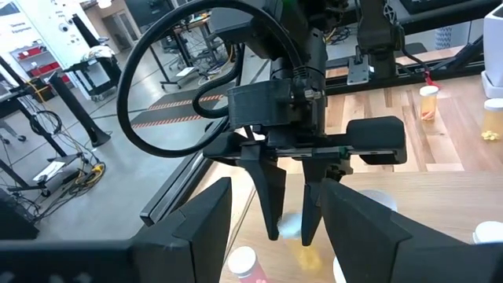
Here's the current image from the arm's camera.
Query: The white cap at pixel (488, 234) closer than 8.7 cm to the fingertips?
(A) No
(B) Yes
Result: (A)
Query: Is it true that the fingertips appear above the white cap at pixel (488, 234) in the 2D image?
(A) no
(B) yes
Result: (B)
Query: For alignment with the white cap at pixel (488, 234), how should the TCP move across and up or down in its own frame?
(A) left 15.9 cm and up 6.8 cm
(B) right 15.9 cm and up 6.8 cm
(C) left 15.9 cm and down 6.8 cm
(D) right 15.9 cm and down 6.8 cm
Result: (D)
